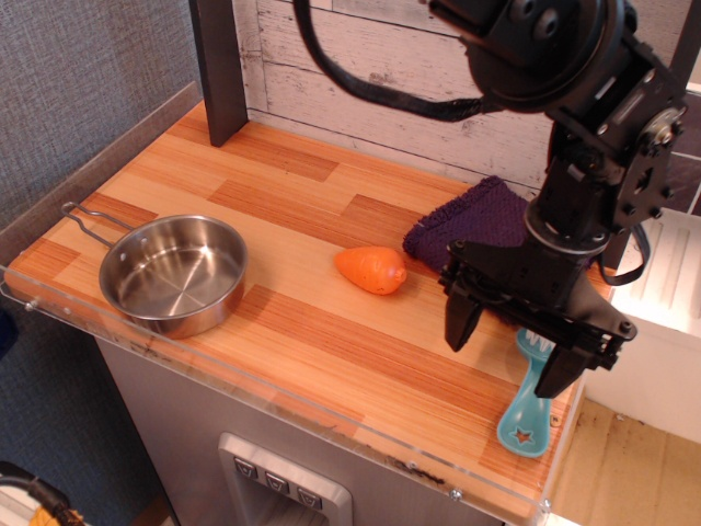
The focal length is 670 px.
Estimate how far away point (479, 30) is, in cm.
17.9
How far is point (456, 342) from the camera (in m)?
0.386
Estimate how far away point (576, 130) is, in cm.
30.4
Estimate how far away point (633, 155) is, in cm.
25.8
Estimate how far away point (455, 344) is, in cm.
38.8
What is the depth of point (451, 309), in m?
0.370
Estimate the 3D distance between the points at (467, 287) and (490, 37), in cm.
19.7
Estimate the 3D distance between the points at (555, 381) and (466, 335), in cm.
5.8
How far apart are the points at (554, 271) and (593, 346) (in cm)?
4.9
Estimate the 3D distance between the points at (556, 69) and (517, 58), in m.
0.015
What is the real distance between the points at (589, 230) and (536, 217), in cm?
2.5
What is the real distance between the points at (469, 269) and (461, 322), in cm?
3.1
